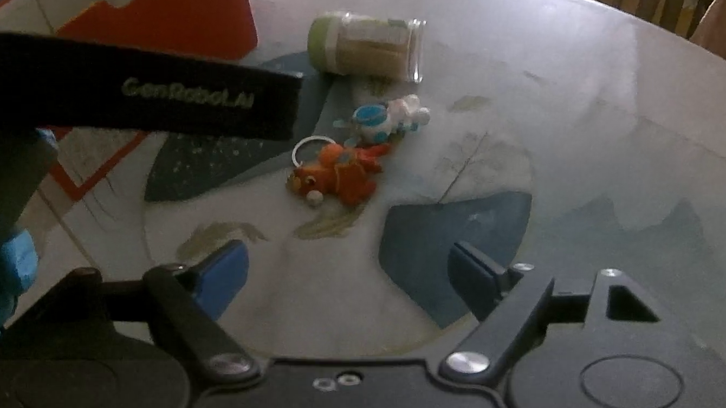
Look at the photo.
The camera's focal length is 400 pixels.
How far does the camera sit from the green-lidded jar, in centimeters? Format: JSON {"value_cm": 26.7}
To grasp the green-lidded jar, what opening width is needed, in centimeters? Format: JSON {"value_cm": 4.2}
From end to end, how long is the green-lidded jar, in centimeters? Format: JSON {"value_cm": 8.0}
